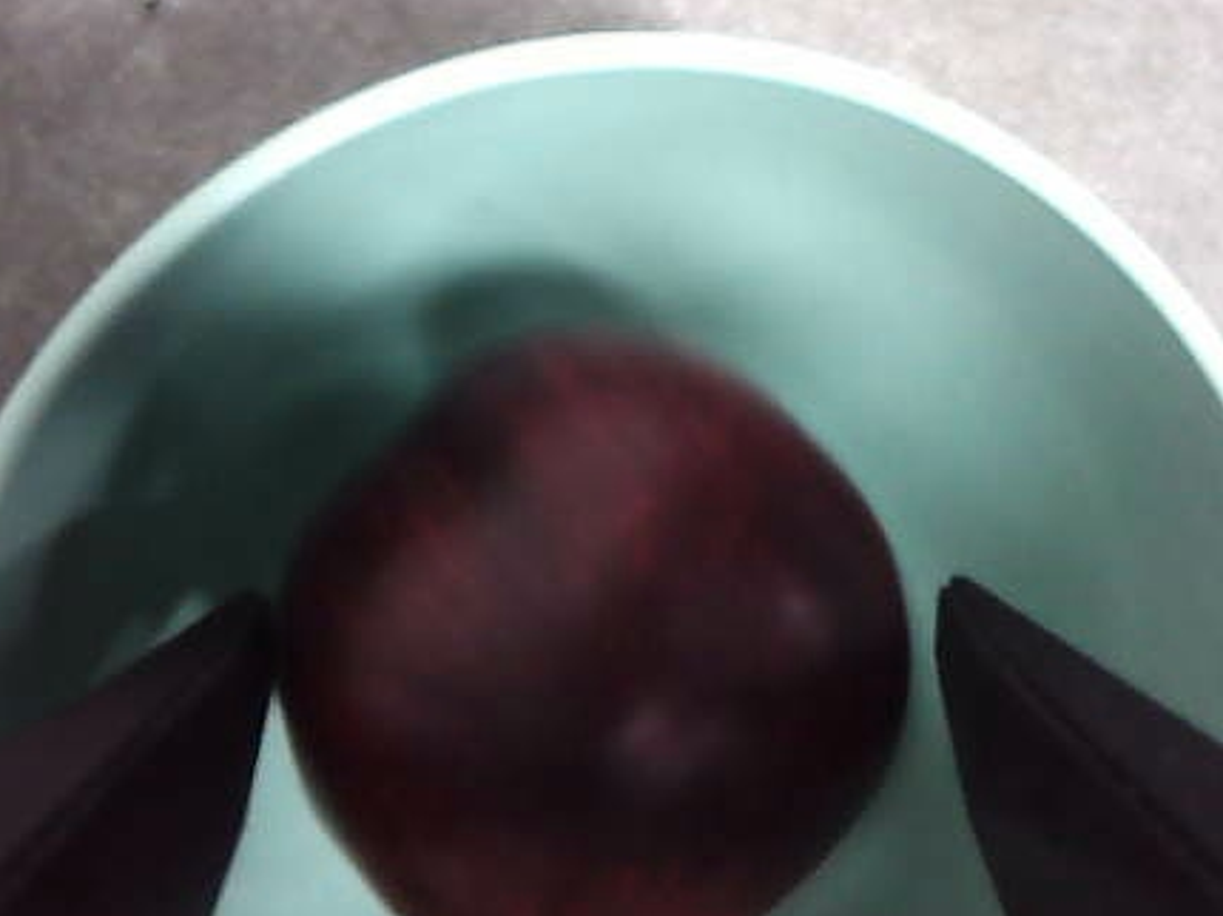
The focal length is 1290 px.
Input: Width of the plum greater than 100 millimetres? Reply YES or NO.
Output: NO
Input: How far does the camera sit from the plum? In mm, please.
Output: 98 millimetres
